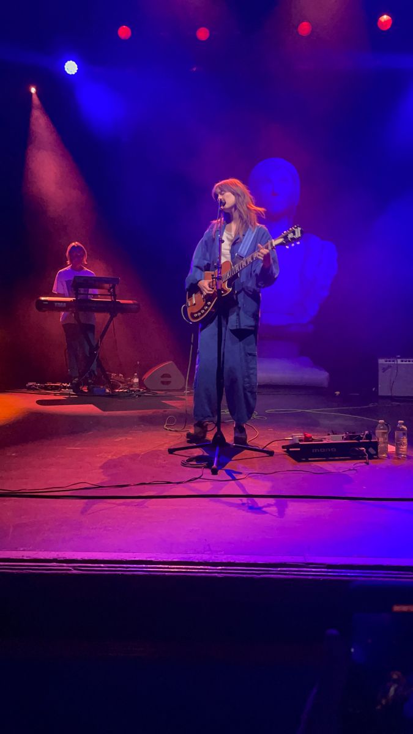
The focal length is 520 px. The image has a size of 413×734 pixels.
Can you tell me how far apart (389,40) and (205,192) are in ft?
11.2

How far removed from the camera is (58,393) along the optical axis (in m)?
7.44

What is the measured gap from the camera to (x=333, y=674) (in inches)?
44.2

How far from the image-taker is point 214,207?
8477 millimetres

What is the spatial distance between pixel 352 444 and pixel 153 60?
7.08 meters

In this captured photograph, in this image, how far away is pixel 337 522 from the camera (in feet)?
7.45

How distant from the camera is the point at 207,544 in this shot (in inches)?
77.7

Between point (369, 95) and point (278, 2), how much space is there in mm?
1915

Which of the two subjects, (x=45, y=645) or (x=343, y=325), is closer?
(x=45, y=645)

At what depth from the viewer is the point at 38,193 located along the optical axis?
27.8 ft

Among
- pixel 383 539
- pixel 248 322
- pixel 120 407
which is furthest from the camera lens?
pixel 120 407

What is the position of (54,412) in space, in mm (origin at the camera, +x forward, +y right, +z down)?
(5613, -1654, 495)

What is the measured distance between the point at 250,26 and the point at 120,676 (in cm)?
857

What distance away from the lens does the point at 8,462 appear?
3.43m

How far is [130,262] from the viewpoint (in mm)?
8648

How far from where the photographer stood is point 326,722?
108 cm

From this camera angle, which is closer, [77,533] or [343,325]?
[77,533]

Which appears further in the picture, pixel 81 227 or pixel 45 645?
pixel 81 227

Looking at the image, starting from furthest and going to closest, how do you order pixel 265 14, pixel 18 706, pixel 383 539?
1. pixel 265 14
2. pixel 383 539
3. pixel 18 706

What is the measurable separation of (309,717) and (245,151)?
8.40 meters

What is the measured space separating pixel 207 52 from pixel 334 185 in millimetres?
2818

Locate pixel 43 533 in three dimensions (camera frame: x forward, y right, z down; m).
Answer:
(2.11, -0.66, 0.68)

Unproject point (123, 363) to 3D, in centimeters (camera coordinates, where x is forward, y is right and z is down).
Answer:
(884, -141, -6)
